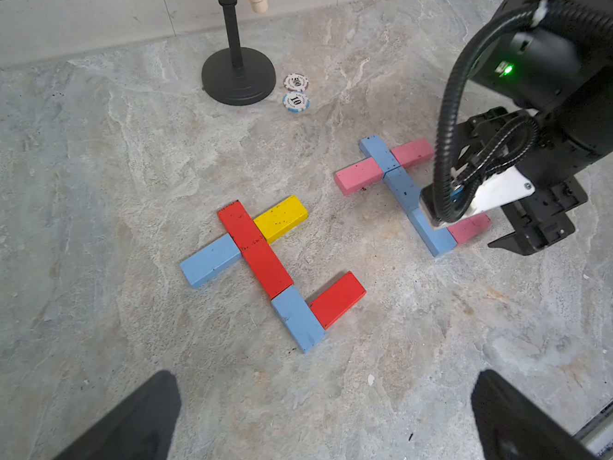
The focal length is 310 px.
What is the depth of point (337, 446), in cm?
27.9
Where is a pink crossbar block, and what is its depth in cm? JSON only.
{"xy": [359, 174], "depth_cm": 41.4}
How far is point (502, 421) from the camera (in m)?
0.08
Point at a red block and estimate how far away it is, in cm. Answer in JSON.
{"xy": [335, 301], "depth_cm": 33.3}
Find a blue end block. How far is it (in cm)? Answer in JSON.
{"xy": [304, 326], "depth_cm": 31.6}
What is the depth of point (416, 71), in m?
0.55
